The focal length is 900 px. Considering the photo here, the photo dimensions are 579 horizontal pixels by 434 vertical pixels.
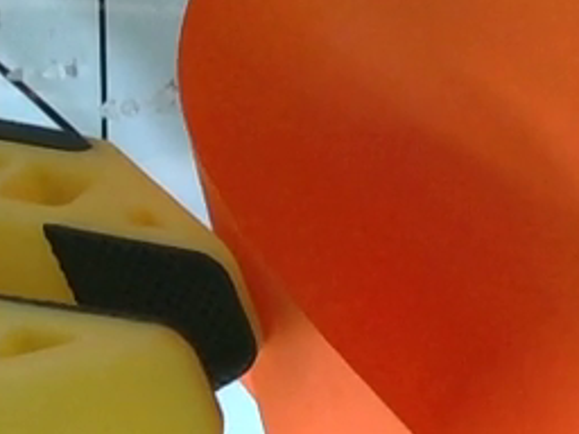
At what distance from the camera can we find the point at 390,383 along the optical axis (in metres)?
0.14

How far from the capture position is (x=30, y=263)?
0.364 ft

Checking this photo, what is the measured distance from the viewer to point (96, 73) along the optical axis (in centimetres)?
24.1

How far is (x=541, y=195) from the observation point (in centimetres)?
11.3

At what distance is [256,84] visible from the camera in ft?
0.53

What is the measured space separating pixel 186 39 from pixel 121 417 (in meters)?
0.10

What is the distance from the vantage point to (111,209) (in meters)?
0.11

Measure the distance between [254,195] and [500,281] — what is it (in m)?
0.06

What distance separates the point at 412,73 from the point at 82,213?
0.05 metres

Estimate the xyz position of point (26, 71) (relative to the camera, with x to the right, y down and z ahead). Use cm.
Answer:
(-7.9, -4.5, 28.8)

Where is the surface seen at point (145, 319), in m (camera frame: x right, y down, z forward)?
(-0.014, 0.010, 0.093)

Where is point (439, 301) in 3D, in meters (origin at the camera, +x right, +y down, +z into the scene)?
(0.023, 0.013, 0.133)

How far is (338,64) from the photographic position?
14.3 centimetres

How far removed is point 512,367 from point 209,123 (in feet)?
0.26

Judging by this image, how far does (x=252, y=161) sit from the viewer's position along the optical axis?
0.542 ft

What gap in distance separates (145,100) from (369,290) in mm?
94

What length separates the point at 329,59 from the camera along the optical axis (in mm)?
144
